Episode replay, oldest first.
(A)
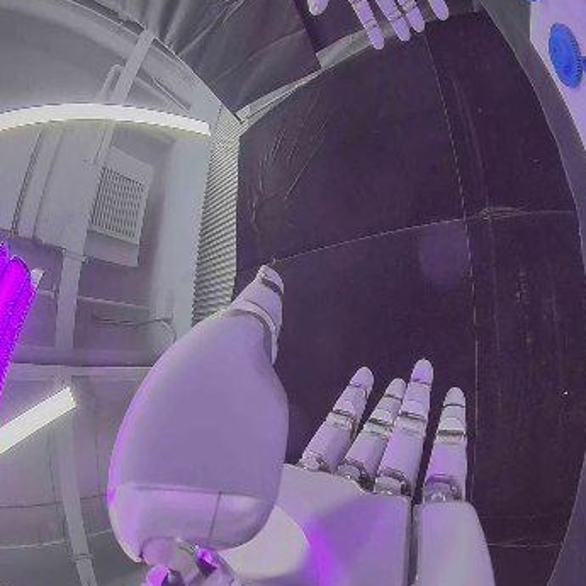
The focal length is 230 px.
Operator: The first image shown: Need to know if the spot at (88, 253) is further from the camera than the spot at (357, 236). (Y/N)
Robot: Y
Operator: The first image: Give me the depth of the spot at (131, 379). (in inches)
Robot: 65.3 inches
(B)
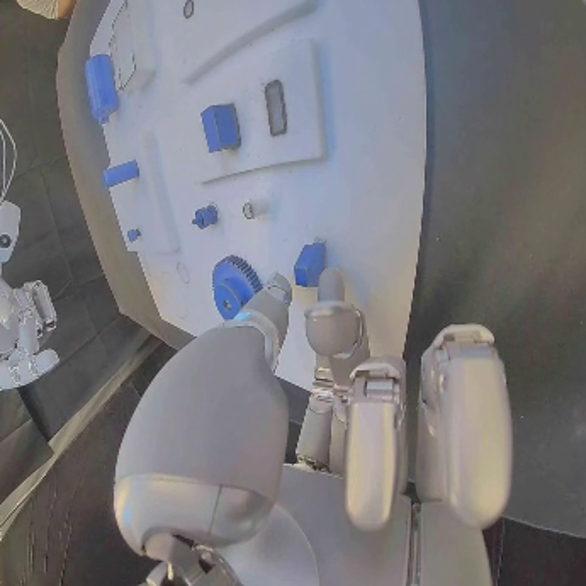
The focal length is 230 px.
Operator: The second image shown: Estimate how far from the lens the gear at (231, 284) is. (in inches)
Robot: 7.6 inches
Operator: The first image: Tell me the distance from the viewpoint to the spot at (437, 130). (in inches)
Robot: 24.8 inches
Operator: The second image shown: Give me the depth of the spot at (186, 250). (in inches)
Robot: 9.5 inches
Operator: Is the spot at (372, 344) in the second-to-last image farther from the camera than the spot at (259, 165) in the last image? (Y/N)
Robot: Y
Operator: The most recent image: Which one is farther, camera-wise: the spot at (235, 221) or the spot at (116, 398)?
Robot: The spot at (116, 398)
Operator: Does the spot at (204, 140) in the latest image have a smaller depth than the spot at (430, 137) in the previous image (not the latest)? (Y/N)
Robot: Y
